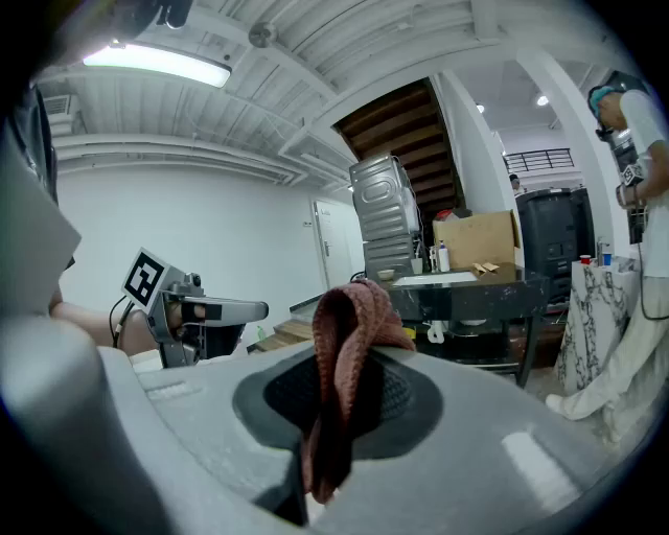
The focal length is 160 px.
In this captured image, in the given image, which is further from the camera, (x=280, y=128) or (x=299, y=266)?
(x=299, y=266)

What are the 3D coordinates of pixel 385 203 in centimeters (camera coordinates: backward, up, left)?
(-141.9, 56.4, -45.6)

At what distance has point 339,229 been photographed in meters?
3.67

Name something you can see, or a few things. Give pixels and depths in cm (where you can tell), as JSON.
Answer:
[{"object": "reddish-brown cloth", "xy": [348, 346]}, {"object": "bowl", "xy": [387, 275], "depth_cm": 100.4}]

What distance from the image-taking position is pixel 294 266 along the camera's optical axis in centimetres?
267.0

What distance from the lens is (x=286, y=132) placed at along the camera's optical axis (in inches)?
68.36

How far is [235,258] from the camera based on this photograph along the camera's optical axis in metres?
1.92

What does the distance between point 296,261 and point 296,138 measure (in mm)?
1882

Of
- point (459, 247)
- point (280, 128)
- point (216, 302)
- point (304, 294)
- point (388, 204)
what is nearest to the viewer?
point (216, 302)

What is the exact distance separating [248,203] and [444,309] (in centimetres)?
259.3

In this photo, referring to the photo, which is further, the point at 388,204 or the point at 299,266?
the point at 299,266

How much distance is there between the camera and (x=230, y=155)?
1.61 m

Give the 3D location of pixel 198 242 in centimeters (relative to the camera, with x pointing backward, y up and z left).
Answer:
(-155.1, 23.6, 169.4)

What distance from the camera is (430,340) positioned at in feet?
3.13

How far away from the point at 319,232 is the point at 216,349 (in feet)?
10.14

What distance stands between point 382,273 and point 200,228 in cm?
212.9

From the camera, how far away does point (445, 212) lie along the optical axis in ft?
3.84

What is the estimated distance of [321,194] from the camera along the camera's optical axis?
3.39 metres
